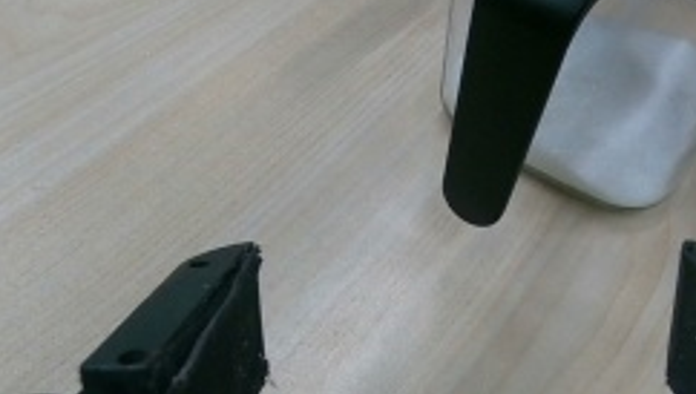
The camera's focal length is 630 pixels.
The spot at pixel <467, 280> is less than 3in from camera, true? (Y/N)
N.
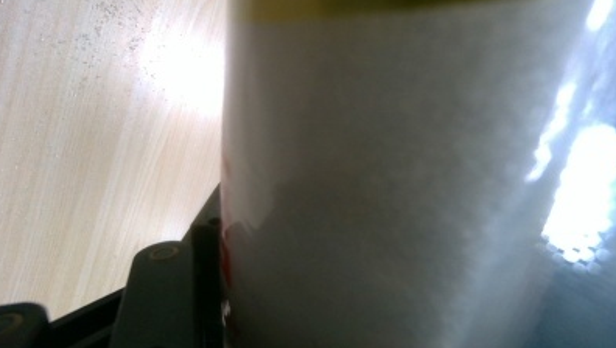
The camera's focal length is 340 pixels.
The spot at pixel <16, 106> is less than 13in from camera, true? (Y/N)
Y.
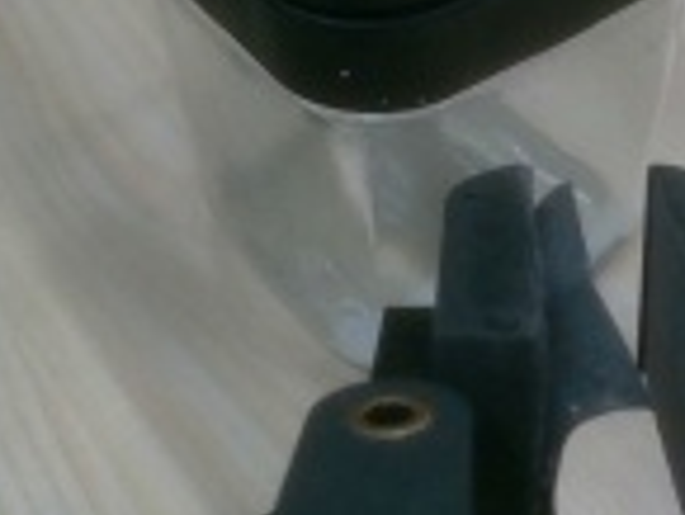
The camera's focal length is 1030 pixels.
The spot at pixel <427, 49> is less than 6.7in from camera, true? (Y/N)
Y.
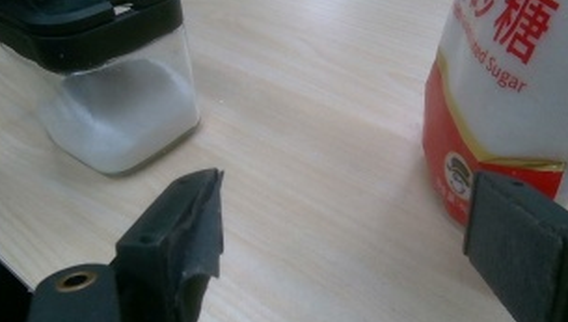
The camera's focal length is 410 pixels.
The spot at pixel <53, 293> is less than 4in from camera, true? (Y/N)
Y.
